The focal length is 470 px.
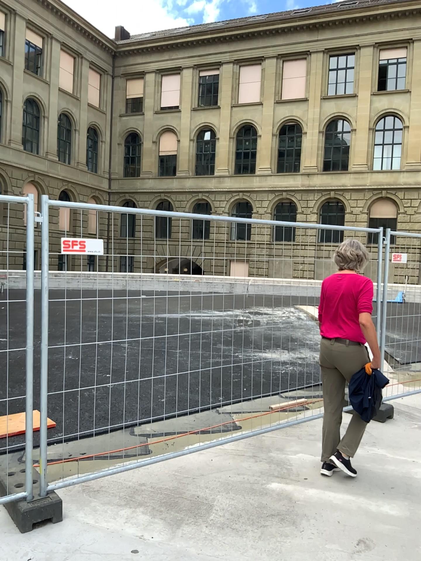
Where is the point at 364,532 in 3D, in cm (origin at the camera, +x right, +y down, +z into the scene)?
(91, 151, 278)

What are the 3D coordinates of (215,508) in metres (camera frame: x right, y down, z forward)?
(0.02, 1.48, 3.03)

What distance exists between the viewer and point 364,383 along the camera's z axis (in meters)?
3.46

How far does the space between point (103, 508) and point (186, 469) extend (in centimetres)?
77

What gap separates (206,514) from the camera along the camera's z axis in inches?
116

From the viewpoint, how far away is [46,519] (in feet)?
9.27

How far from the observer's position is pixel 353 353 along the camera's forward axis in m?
3.39

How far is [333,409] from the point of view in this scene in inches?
136

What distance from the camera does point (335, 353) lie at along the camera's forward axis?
3383mm

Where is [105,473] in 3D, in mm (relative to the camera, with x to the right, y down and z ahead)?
(-783, 1436, 3457)

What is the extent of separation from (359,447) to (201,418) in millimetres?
1490

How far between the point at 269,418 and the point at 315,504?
5.28 ft

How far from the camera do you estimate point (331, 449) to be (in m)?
3.51

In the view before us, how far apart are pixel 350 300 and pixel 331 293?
5.8 inches

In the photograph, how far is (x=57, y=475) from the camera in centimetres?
341

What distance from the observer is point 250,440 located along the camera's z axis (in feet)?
13.6
